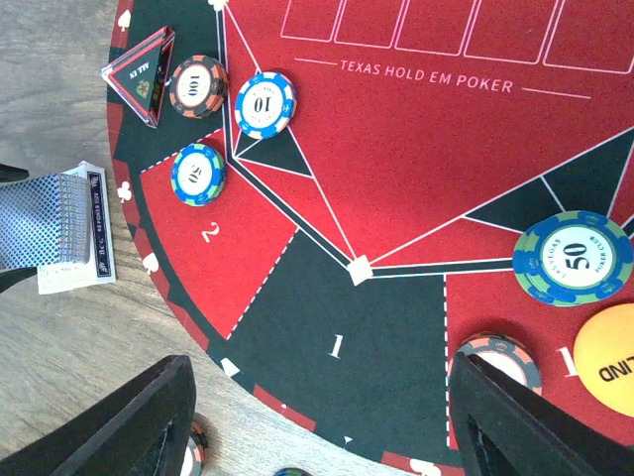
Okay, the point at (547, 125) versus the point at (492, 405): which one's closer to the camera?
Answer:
The point at (492, 405)
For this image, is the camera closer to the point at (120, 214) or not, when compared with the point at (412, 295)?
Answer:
No
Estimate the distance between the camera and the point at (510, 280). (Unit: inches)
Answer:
7 inches
